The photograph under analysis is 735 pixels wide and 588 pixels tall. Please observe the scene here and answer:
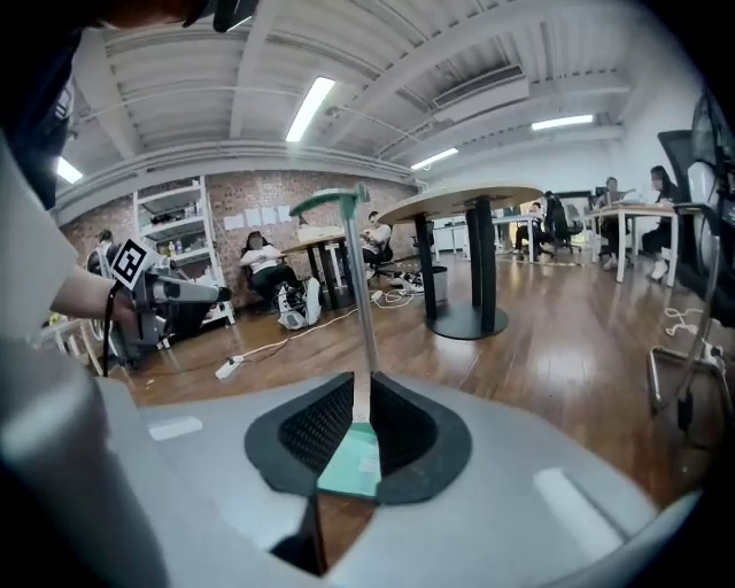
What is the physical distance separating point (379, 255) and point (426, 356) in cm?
209.1

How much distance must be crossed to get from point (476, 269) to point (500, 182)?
0.798 metres

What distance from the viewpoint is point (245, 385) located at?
0.767 m

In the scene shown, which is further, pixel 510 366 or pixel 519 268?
pixel 519 268

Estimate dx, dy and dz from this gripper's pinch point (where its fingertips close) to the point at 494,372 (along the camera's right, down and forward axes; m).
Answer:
(0.545, 0.292, 0.474)

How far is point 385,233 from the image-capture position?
261.4 cm

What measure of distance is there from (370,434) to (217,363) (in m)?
1.236

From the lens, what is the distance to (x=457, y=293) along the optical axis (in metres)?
1.557

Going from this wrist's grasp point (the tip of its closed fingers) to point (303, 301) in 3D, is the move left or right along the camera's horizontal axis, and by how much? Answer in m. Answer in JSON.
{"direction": "left", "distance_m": 0.520}

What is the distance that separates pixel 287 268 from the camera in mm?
2047

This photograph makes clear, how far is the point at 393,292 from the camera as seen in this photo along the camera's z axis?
2013 millimetres

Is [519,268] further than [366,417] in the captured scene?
Yes

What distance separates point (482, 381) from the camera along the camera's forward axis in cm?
55.9

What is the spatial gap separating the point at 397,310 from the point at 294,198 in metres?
2.852

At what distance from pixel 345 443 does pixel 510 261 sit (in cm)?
341.8

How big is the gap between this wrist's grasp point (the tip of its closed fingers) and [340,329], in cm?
124.8

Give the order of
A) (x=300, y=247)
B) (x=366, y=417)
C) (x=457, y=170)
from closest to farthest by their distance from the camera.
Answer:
1. (x=366, y=417)
2. (x=300, y=247)
3. (x=457, y=170)

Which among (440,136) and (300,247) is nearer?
(300,247)

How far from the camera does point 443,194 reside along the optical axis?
21.31 inches

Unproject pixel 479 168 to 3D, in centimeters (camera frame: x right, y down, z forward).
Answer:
(311.1, -332.4, 362.0)

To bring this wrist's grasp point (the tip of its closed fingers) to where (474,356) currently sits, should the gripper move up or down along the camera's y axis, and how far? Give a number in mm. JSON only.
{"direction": "down", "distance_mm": 264}

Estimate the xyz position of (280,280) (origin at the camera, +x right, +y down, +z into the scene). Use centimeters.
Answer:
(-108.3, -11.8, 208.0)

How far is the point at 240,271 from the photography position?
7.871 feet

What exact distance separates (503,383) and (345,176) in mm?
4395

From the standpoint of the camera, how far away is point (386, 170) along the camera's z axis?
13.677ft

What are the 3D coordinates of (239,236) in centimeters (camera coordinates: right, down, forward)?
(-201.1, -86.3, 233.7)

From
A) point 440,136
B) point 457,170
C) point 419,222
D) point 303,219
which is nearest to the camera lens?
point 419,222
